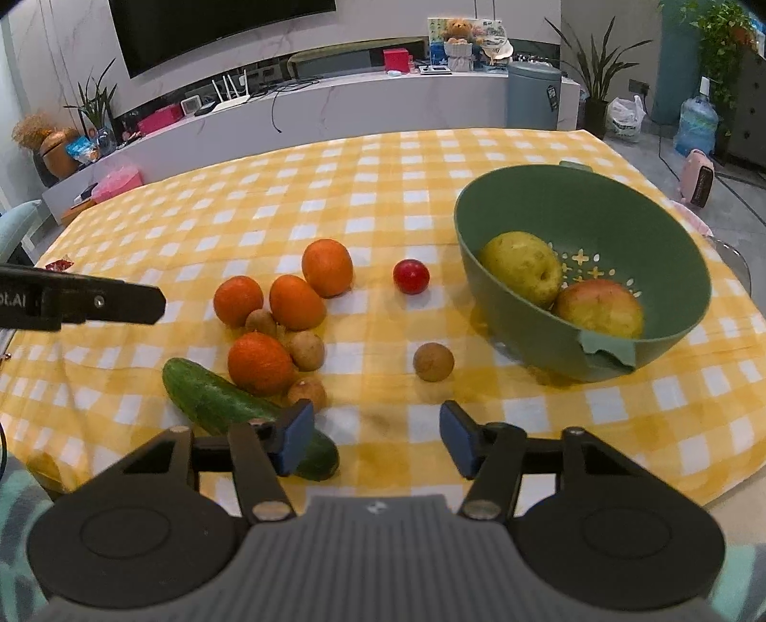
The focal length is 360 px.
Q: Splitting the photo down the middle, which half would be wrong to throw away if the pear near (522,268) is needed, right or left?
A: Right
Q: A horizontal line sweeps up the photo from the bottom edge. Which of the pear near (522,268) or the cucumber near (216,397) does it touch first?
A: The cucumber
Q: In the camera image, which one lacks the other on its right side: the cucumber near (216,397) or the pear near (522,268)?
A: The pear
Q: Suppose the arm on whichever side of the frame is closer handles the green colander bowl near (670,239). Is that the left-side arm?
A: No
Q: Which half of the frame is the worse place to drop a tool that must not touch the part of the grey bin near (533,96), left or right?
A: Right
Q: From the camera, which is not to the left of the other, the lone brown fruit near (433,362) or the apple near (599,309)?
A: The apple
